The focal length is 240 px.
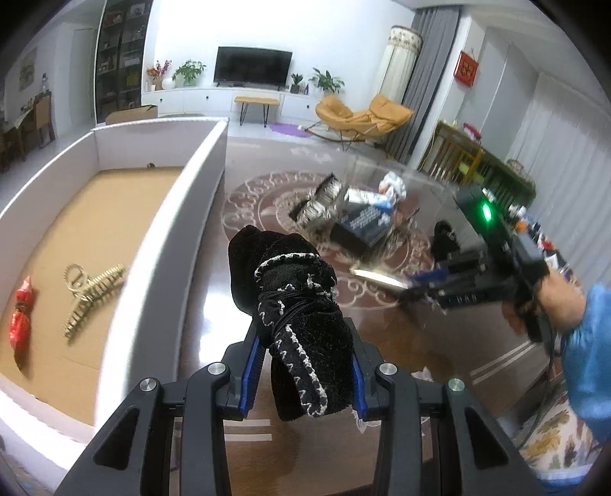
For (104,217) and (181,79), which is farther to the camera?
(181,79)

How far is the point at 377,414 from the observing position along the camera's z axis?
6.3cm

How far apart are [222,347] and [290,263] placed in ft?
0.426

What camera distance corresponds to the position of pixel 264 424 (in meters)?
0.160

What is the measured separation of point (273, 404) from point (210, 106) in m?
2.989

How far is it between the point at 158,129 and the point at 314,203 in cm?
31.8

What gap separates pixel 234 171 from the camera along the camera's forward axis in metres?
0.415

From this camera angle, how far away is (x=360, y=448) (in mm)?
155

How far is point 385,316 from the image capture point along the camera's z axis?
10.24 inches

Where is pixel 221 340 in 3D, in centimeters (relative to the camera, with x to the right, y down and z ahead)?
(-7.2, 7.0, 20.3)

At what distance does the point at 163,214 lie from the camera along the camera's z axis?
154 mm

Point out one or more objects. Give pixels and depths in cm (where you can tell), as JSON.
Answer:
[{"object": "white-walled cardboard tray", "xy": [191, 213]}, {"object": "dark glossy tabletop", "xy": [198, 305], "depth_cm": 22.1}]

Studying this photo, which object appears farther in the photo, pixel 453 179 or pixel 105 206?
pixel 453 179

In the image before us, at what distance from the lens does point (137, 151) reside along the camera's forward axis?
333 mm

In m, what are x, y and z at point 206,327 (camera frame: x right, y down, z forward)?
(-0.088, 0.060, 0.207)

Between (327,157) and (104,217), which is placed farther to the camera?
(327,157)

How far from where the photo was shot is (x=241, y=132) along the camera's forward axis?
2.059 meters

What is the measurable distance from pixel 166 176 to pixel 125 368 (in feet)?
1.246
